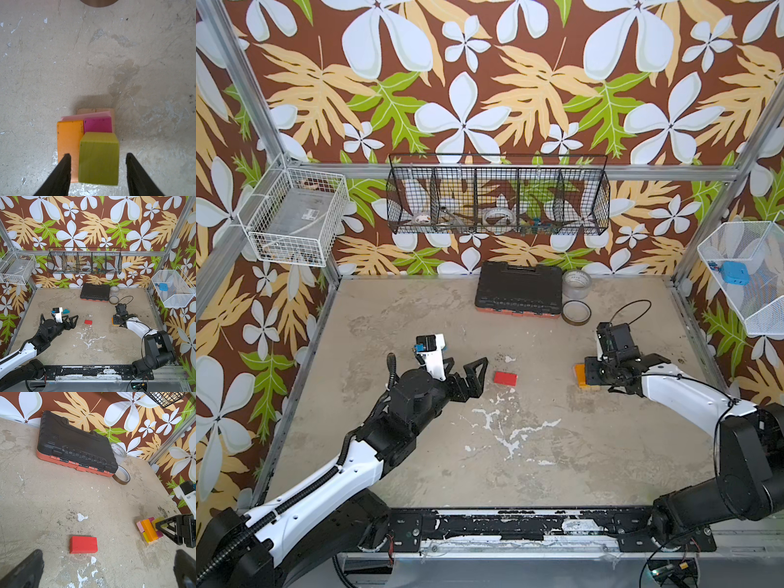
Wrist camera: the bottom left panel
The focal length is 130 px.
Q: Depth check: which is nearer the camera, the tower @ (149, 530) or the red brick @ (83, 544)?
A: the red brick
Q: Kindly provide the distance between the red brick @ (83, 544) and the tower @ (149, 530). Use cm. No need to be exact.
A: around 20 centimeters
